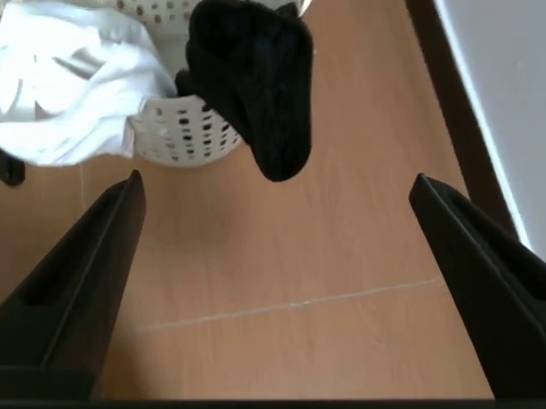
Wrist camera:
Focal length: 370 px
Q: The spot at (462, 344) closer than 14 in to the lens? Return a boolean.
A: False
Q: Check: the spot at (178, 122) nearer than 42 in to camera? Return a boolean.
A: True
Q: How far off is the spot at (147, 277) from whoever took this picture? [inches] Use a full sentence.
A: The spot at (147, 277) appears at a camera distance of 28.0 in.
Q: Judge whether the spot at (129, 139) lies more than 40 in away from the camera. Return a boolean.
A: False
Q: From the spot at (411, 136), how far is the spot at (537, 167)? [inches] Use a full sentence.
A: The spot at (537, 167) lies at a distance from the spot at (411, 136) of about 10.2 in.
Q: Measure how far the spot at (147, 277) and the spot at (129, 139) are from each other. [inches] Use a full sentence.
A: The real-world distance between the spot at (147, 277) and the spot at (129, 139) is approximately 12.9 in.
